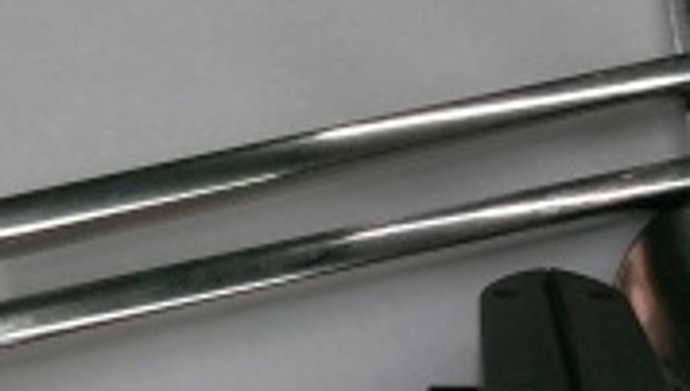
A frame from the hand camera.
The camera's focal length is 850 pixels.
<question>What is the depth value of point (x=482, y=110) in cm?</question>
<answer>roughly 12.0 centimeters</answer>
<question>depth of point (x=649, y=385)
Use cm.</question>
<answer>roughly 6.6 centimeters</answer>
<question>Where along the depth axis is point (x=385, y=75), counting from the camera in cm?</question>
<answer>roughly 12.6 centimeters</answer>
<question>What depth would a depth sensor at the camera report for point (x=335, y=253) in cm?</question>
<answer>roughly 11.6 centimeters</answer>
